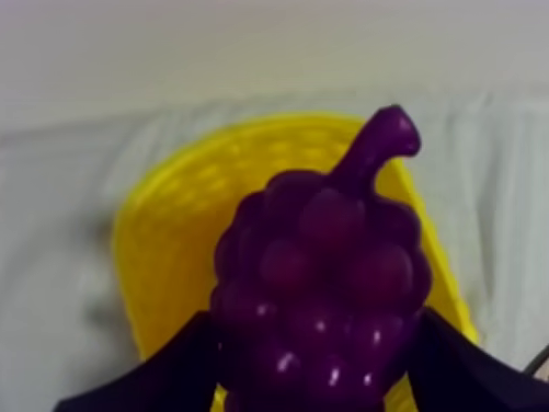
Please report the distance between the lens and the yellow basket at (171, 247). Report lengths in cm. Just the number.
29.0
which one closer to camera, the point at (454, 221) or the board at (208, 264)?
no board in view
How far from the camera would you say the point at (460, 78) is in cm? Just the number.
37.1
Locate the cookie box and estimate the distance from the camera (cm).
cookie box not found
